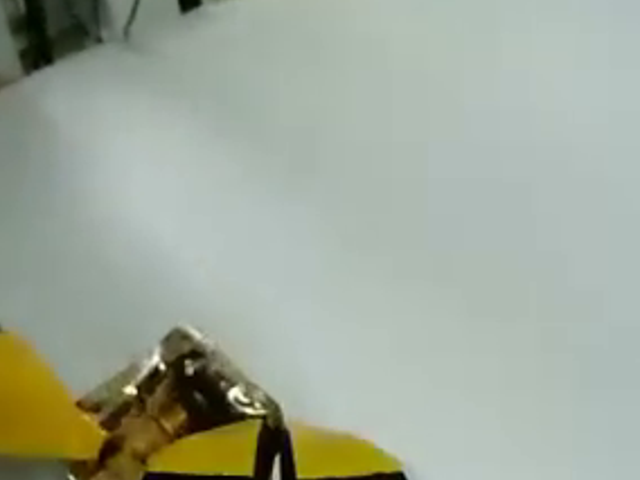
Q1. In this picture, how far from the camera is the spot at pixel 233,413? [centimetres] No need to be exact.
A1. 13 centimetres

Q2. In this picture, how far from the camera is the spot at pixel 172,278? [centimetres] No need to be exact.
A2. 20 centimetres

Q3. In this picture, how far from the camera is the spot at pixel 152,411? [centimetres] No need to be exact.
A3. 13 centimetres

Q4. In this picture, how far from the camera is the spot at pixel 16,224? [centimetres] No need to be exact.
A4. 23 centimetres

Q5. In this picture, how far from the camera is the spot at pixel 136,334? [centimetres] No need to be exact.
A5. 18 centimetres

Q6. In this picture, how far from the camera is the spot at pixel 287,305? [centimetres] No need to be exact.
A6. 19 centimetres

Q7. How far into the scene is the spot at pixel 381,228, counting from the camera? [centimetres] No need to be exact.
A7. 22 centimetres

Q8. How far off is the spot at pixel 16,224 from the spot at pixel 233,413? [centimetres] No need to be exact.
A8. 18 centimetres

